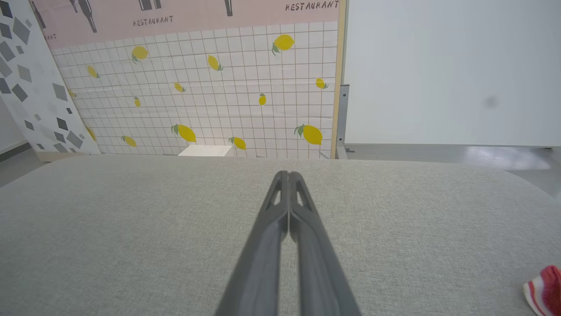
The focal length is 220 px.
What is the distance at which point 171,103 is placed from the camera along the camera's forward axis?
0.976m

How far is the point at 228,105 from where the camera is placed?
3.068ft

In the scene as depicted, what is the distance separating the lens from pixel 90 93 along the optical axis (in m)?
1.017

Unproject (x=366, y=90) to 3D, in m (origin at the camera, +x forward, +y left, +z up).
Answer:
(0.955, -0.376, 0.292)

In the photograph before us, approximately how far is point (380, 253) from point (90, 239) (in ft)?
1.193

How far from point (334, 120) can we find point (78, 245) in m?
0.832

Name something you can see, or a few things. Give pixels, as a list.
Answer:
- garment (543, 291)

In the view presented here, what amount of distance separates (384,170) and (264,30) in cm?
65.8

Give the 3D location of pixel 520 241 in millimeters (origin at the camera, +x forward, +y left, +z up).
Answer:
(241, -281, -100)

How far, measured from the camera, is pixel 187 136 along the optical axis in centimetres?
105.2

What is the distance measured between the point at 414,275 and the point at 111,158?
24.93 inches

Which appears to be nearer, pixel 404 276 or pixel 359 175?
pixel 404 276

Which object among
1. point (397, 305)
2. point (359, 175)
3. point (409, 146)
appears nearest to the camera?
point (397, 305)

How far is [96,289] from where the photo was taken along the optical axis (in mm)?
219

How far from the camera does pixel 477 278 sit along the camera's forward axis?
0.206m

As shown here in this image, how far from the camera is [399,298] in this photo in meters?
0.196

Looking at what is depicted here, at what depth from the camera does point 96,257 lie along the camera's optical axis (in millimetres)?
251

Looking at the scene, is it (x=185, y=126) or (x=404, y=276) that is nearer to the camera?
(x=404, y=276)
